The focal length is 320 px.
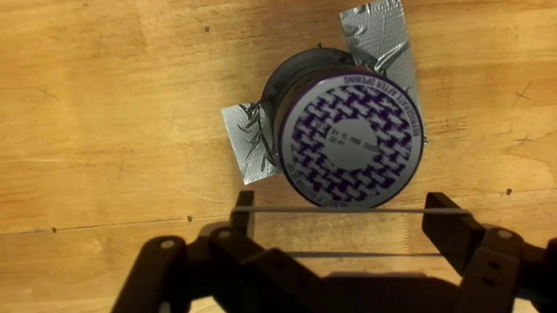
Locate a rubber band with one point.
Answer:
(279, 209)

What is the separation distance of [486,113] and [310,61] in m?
0.151

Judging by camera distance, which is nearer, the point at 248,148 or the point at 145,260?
the point at 145,260

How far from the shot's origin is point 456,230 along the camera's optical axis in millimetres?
132

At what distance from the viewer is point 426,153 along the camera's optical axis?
272mm

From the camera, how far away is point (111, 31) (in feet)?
0.841

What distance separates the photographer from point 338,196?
0.147 meters

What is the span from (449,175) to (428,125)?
0.049 meters

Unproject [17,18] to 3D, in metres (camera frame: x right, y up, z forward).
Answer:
(-0.210, 0.112, 0.256)

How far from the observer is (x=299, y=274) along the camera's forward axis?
0.277 feet

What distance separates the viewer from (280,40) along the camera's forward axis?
25.3cm

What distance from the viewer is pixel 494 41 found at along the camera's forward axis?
9.75 inches

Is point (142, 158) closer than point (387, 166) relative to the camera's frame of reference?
No

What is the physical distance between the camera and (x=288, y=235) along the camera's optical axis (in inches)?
11.71

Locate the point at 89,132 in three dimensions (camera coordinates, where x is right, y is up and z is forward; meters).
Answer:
(-0.165, 0.023, 0.279)

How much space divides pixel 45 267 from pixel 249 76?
0.272 metres

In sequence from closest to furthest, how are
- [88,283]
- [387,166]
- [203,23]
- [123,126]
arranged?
[387,166]
[203,23]
[123,126]
[88,283]

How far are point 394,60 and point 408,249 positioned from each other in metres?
0.172
